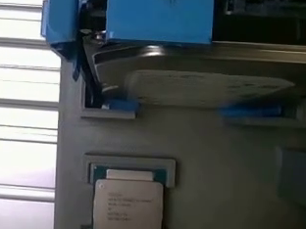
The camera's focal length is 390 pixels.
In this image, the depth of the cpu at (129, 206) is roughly 9 inches.
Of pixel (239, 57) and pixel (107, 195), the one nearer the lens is pixel (239, 57).
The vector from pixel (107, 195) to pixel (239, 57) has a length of 6 inches.
